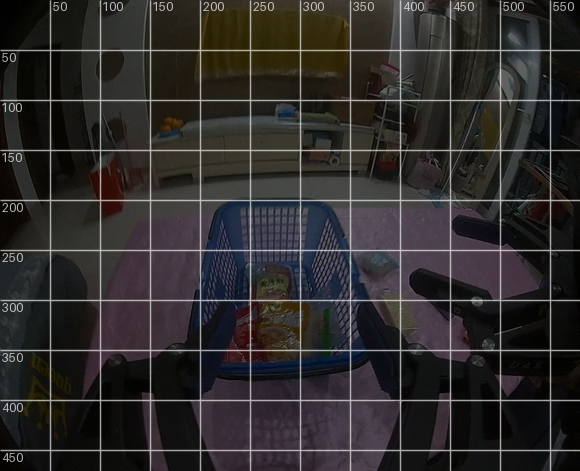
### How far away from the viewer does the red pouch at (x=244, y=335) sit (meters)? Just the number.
0.249

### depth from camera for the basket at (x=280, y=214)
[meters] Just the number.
0.369

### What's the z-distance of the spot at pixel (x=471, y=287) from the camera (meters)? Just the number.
0.091

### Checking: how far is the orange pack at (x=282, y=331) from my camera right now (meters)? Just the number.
0.243

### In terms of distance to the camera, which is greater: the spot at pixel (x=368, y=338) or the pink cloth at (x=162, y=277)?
pink cloth at (x=162, y=277)

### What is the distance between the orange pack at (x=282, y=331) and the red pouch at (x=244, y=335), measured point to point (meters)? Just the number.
0.047

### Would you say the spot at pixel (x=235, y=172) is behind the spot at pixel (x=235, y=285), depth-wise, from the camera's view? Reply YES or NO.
YES

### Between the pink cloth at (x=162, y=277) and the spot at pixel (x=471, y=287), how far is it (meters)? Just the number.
0.446

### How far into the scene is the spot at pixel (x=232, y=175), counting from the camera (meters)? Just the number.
1.669

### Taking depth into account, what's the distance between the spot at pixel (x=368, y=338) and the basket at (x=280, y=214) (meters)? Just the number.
0.292

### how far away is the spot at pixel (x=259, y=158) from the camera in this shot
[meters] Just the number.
1.577

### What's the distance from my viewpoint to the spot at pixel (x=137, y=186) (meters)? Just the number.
1.542

